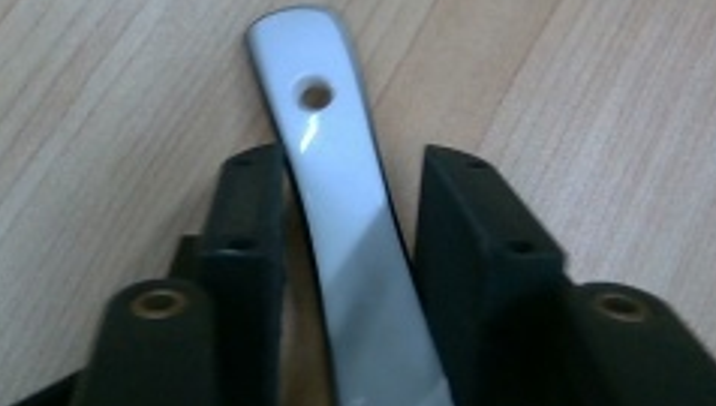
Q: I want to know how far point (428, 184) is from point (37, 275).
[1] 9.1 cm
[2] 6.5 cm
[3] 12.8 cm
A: 2
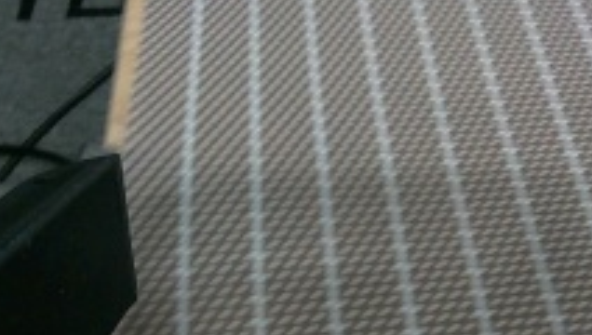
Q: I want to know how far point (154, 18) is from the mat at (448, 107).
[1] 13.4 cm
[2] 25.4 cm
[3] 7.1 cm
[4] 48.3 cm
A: 3
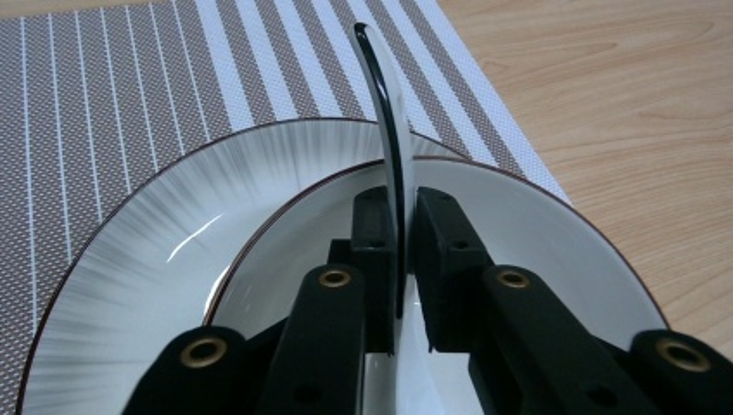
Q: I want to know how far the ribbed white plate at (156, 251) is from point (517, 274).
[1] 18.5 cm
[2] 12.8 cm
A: 2
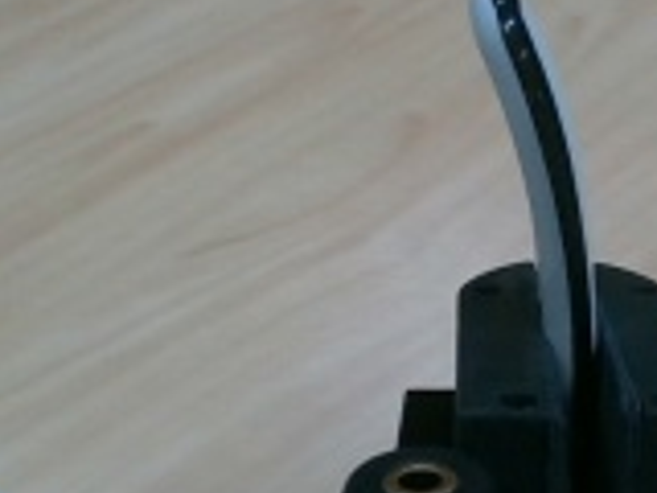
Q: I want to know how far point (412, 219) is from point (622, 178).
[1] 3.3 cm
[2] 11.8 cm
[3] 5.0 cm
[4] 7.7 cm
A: 4
